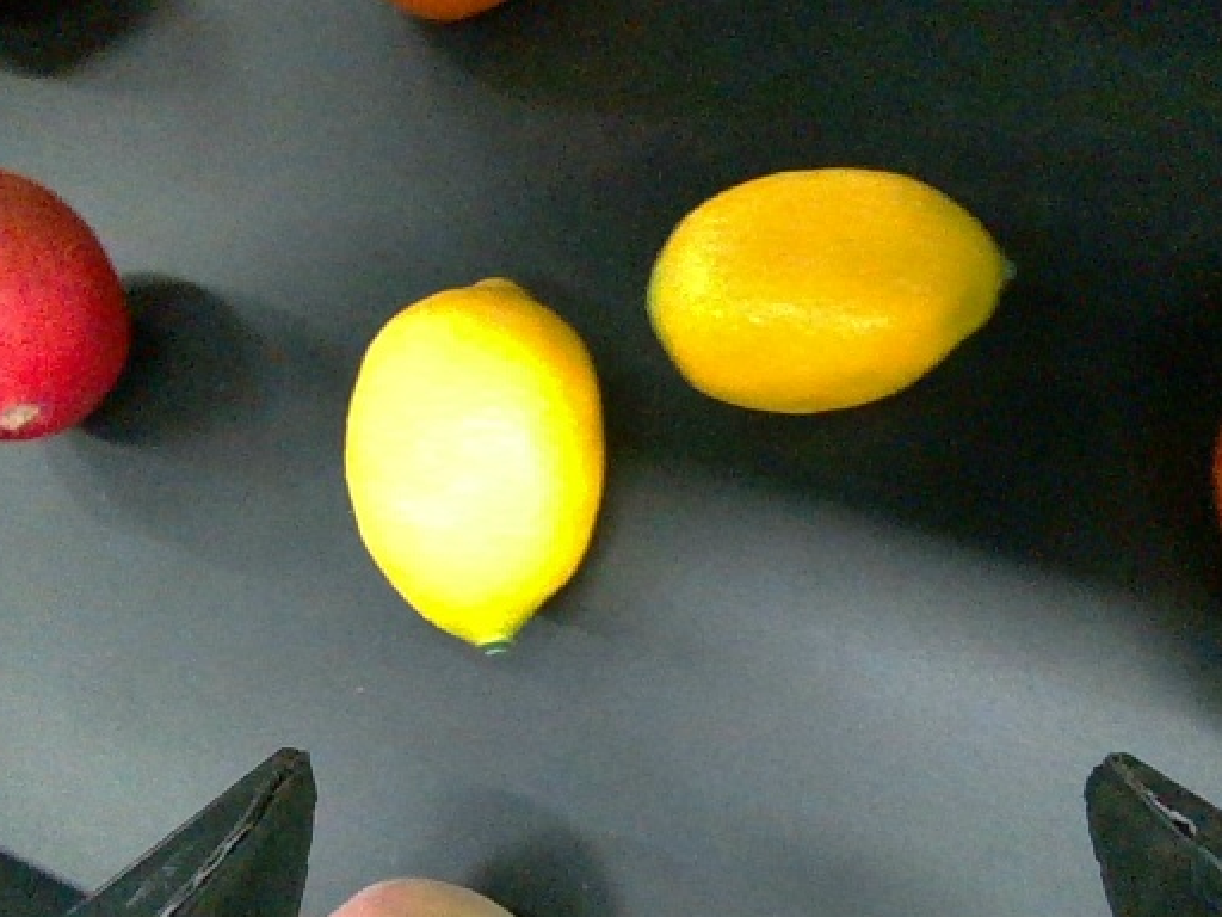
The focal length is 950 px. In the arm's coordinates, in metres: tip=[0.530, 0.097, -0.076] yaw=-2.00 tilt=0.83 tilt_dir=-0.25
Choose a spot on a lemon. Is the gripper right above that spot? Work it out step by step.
Lemon: pixel (476, 457)
Spot straight below the gripper: (756, 829)
Error right in the picture ≈ -0.059 m
Error up in the picture ≈ 0.081 m
Picture right, in the arm's axes = (cos(yaw), sin(yaw)) = (cos(-2.00), sin(-2.00)) = (-0.416, -0.909)
Picture up, in the arm's axes = (-sin(yaw), cos(yaw)) = (0.909, -0.416)
Move = error right × picture right + error up × picture up = -0.059 × (-0.416, -0.909) + 0.081 × (0.909, -0.416) = (0.098, 0.020) m
Goal = tip + move = (0.530, 0.097) + (0.098, 0.020) = (0.628, 0.117) m
Distance to move = √(0.098² + 0.020²) = 0.100 m
Lined up (within 0.02 m)? 0.100 ≥ 0.02, so no
